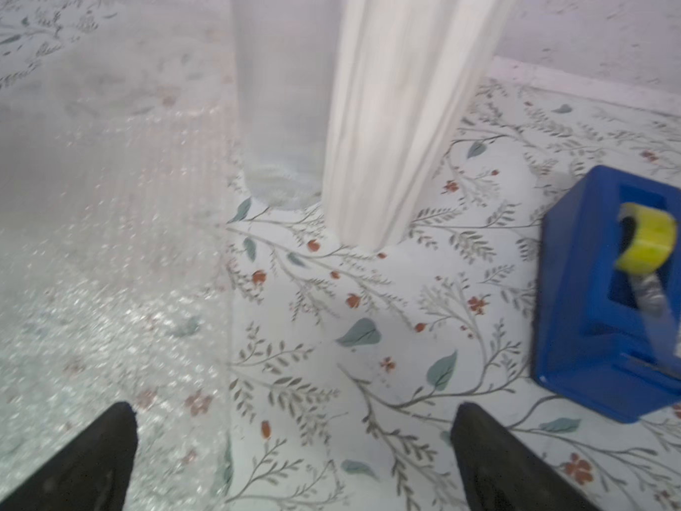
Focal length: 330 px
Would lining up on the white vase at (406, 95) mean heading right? Yes.
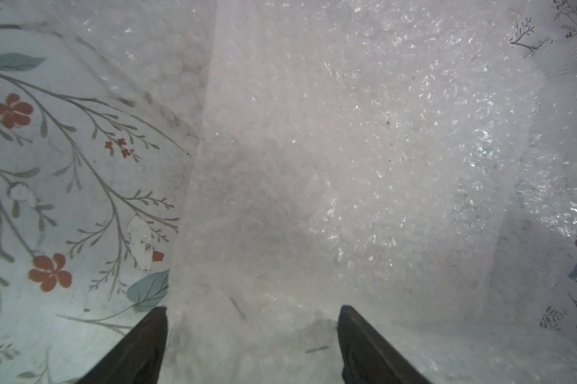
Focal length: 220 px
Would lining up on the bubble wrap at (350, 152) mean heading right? Yes.
